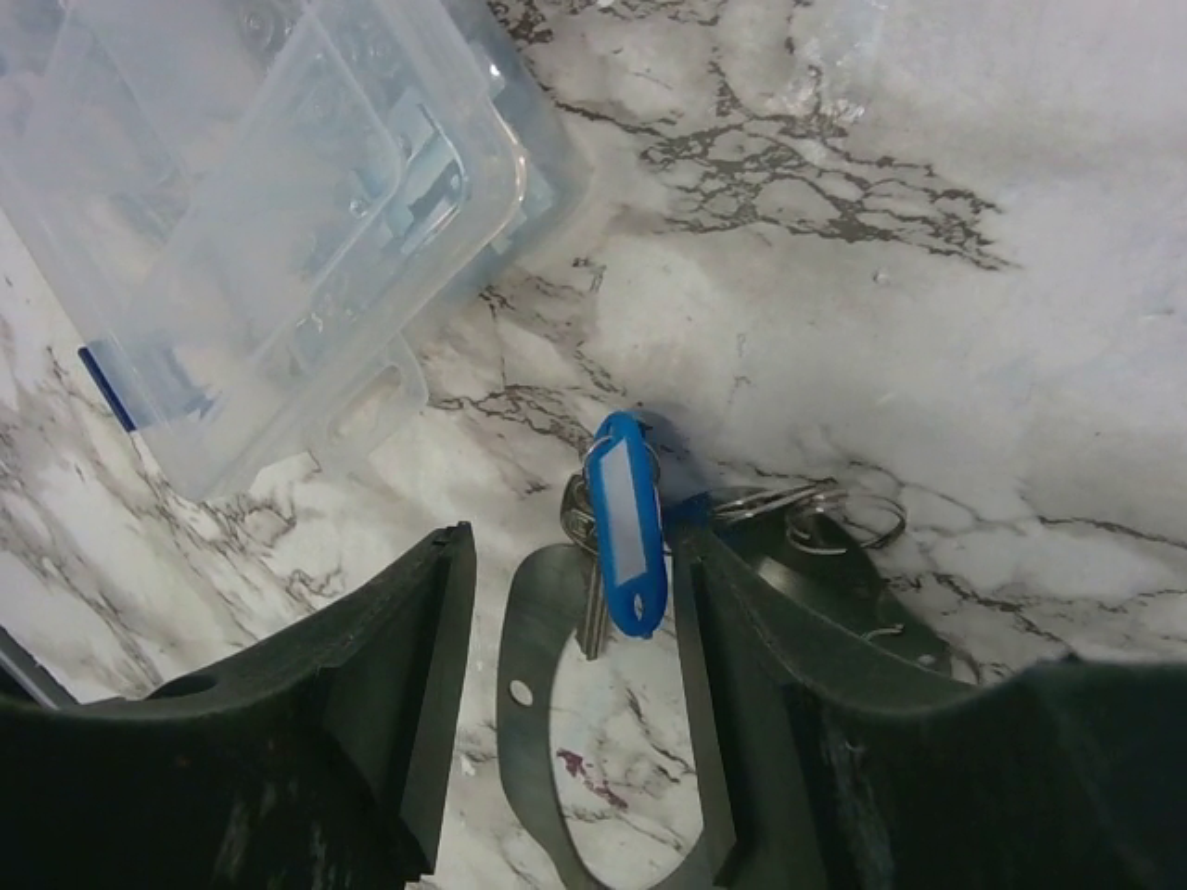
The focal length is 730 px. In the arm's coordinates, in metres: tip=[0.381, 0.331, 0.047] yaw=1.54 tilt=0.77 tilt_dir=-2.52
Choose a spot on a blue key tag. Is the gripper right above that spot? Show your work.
Blue key tag: at (624, 499)
Spot straight below the gripper: (595, 529)
Offset right in the image ≈ 0.006 m
Offset up in the image ≈ 0.007 m
Image right, in the arm's axes = (cos(yaw), sin(yaw)) = (cos(1.54), sin(1.54)) = (0.031, 1.000)
Image up, in the arm's axes = (-sin(yaw), cos(yaw)) = (-1.000, 0.031)
Move = offset right × image right + offset up × image up = 0.006 × (0.031, 1.000) + 0.007 × (-1.000, 0.031) = (-0.007, 0.006) m
Target = tip + move = (0.381, 0.331) + (-0.007, 0.006) = (0.374, 0.337) m
Distance to move = √((-0.007)² + 0.006²) = 0.009 m
Lined up (within 0.02 m)? 0.009 < 0.02, so yes
